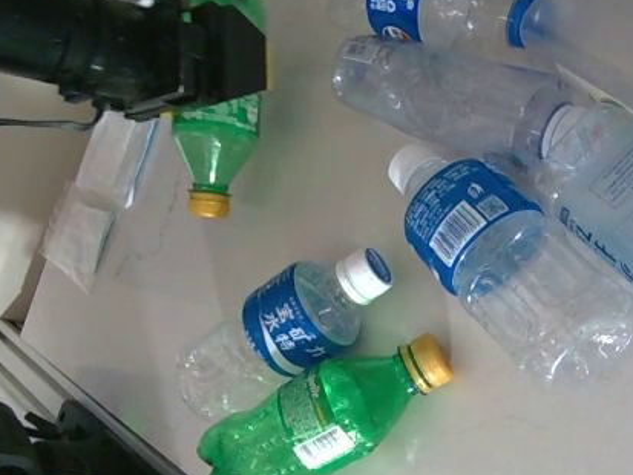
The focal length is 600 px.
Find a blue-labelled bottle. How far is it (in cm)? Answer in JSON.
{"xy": [299, 321], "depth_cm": 35.2}
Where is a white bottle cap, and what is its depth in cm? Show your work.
Location: (364, 275)
Edges: (350, 254), (378, 296)
Size in the image = sqrt((378 - 350)^2 + (296 - 254)^2) = 50 px
Real size ≈ 3.0 cm
Distance = focal length * real size / size in the image = 600 * 3.0 / 50 = 36.0 cm
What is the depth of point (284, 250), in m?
0.455
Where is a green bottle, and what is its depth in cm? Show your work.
Location: (336, 411)
Edges: (299, 376), (348, 463)
Size in the image = sqrt((348 - 299)^2 + (463 - 376)^2) = 100 px
Real size ≈ 5.6 cm
Distance = focal length * real size / size in the image = 600 * 5.6 / 100 = 33.6 cm
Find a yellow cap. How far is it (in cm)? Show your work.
Location: (425, 359)
Edges: (414, 339), (439, 385)
Size in the image = sqrt((439 - 414)^2 + (385 - 339)^2) = 52 px
Real size ≈ 2.9 cm
Distance = focal length * real size / size in the image = 600 * 2.9 / 52 = 33.5 cm
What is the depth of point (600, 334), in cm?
27.4
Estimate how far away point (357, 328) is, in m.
0.378
